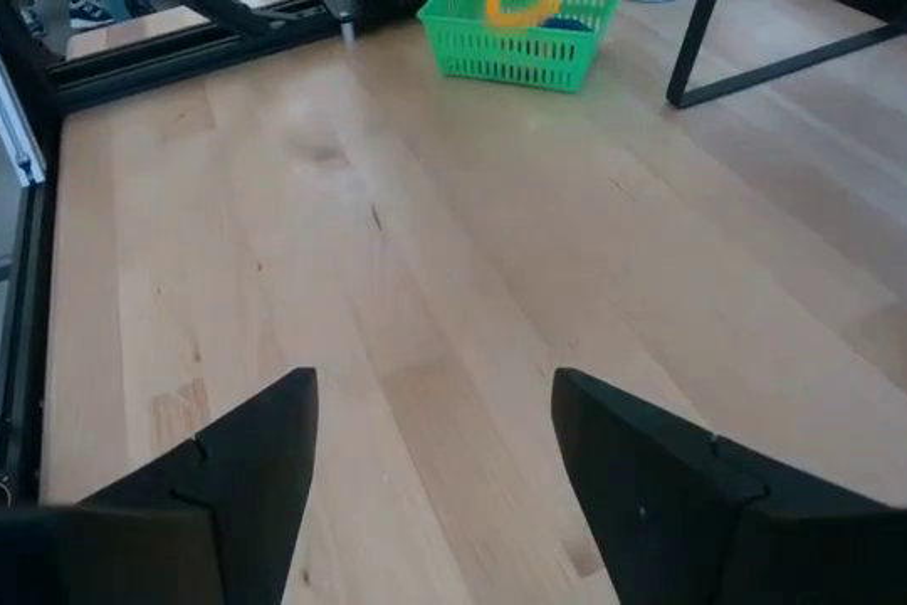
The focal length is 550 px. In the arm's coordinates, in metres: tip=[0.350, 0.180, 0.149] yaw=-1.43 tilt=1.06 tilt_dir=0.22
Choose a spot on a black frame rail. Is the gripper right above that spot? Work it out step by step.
Black frame rail: pixel (682, 98)
Going straight down, the gripper lands at: (473, 584)
Gap right in the image ≈ 0.198 m
Gap up in the image ≈ 0.340 m
Image right, in the arm's axes = (cos(yaw), sin(yaw)) = (cos(-1.43), sin(-1.43)) = (0.140, -0.990)
Image up, in the arm's axes = (-sin(yaw), cos(yaw)) = (0.990, 0.140)
Move = gap right · image right + gap up · image up = 0.198 · (0.140, -0.990) + 0.340 · (0.990, 0.140) = (0.364, -0.148) m
New position = tip + move = (0.350, 0.180) + (0.364, -0.148) = (0.714, 0.032) m
Distance to move = √(0.364² + (-0.148)²) = 0.393 m
Lined up (within 0.02 m)? 0.393 ≥ 0.02, so no
